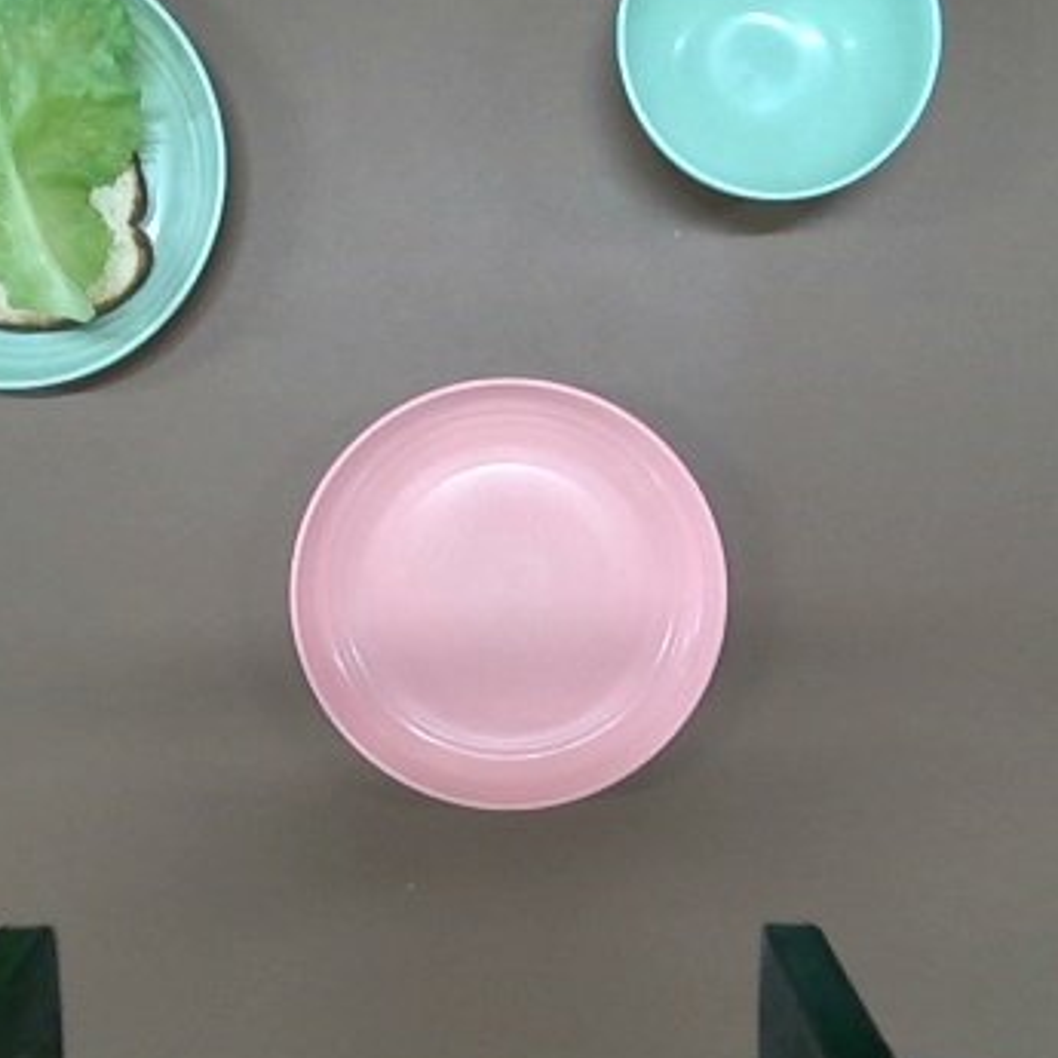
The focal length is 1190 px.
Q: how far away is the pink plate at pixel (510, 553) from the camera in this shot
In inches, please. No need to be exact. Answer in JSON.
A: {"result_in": 22}
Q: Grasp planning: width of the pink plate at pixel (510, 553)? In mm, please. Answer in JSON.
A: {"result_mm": 196}
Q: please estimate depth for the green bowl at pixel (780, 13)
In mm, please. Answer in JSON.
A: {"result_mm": 529}
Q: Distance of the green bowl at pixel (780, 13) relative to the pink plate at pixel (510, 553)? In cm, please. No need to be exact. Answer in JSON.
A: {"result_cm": 27}
